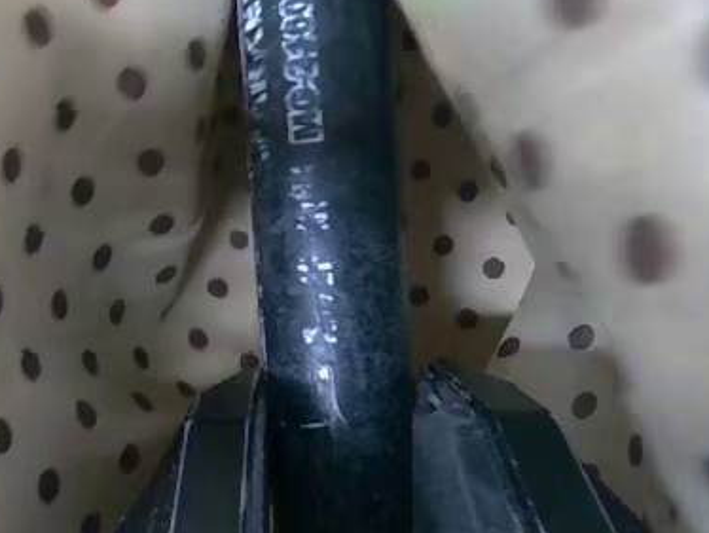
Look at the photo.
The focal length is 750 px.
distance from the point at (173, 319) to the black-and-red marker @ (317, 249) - 3 cm
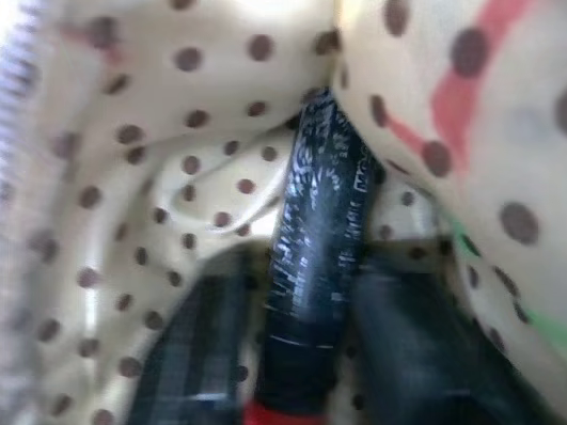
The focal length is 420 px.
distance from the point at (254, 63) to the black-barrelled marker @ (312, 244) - 4 cm
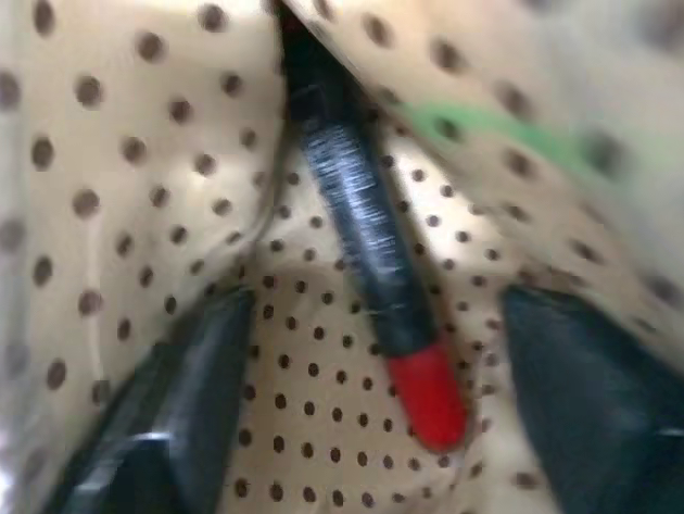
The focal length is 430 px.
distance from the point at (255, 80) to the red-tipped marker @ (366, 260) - 5 cm
